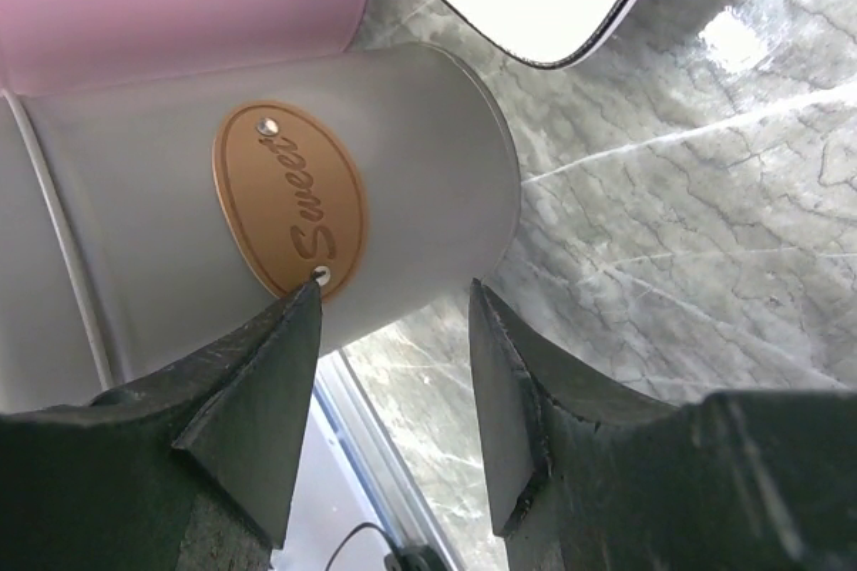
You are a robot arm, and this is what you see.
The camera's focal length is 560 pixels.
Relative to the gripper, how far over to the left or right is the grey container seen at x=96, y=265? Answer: 65 mm to the left
